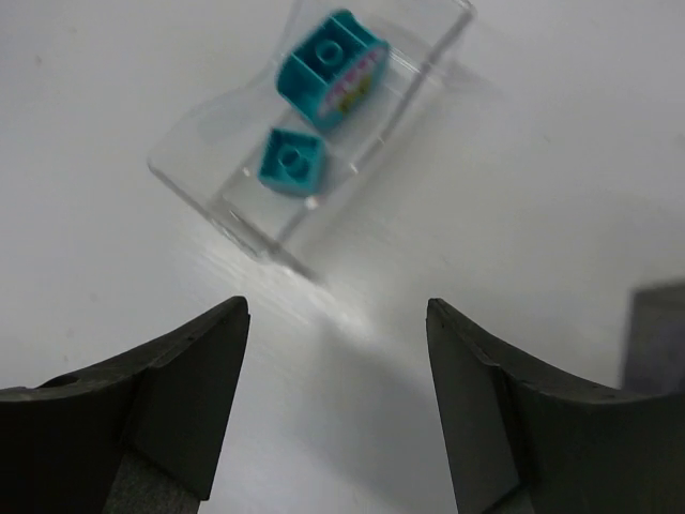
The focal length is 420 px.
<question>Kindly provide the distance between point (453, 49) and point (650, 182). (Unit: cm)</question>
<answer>14.0 centimetres</answer>
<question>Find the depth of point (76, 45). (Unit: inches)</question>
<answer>11.5 inches</answer>
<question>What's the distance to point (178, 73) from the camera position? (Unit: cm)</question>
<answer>28.0 centimetres</answer>
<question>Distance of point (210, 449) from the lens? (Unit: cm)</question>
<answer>11.2 centimetres</answer>
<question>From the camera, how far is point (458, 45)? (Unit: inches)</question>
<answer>10.3 inches</answer>
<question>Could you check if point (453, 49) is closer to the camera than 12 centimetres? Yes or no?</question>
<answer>no</answer>
